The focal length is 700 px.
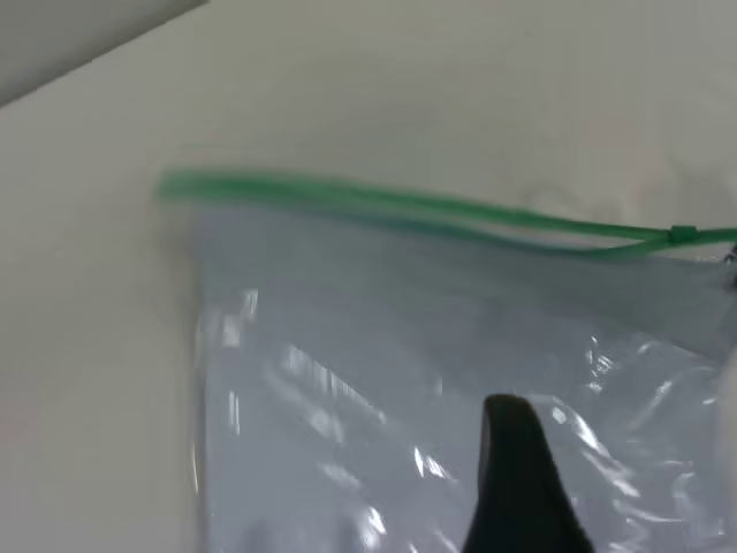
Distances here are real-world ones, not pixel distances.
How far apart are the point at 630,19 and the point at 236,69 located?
1.026 ft

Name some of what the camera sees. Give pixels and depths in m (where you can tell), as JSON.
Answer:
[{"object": "zipper", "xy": [437, 214], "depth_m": 0.461}, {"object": "slider", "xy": [682, 235]}]

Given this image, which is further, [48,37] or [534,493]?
[48,37]

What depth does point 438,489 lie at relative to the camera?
1.288 ft

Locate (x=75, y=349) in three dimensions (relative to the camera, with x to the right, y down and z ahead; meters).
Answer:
(-0.167, 0.036, 0.396)

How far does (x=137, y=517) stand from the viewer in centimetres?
36.9

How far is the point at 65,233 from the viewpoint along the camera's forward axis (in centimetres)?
42.1

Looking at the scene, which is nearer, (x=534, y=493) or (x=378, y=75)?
(x=534, y=493)

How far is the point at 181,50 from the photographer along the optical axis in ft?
1.578

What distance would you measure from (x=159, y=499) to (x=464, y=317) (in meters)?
0.203

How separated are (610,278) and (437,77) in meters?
0.188

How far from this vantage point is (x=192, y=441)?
38.9cm

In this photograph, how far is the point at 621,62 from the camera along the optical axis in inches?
21.59

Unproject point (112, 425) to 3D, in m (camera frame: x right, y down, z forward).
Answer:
(-0.143, 0.076, 0.385)

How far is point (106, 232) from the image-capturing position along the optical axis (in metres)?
0.425

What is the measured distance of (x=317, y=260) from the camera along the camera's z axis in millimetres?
435

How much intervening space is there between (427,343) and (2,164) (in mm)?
278

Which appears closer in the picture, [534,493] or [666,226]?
[534,493]
